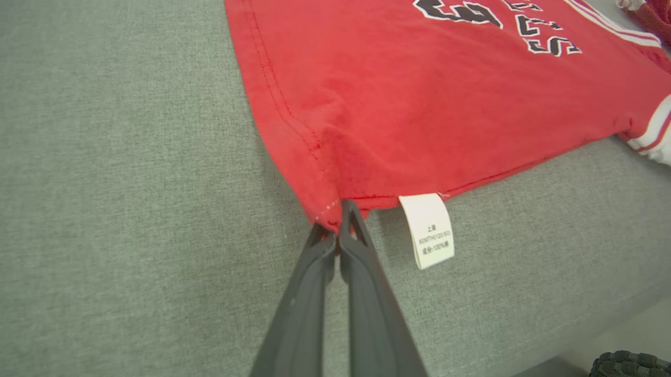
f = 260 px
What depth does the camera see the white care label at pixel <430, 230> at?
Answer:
106mm
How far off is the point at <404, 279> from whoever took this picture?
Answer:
115mm
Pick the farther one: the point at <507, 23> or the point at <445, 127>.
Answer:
the point at <507, 23>
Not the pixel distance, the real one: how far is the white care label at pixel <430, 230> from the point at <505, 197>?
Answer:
67mm
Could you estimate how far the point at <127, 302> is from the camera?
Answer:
95mm
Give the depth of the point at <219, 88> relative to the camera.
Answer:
136mm
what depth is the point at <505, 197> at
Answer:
141mm
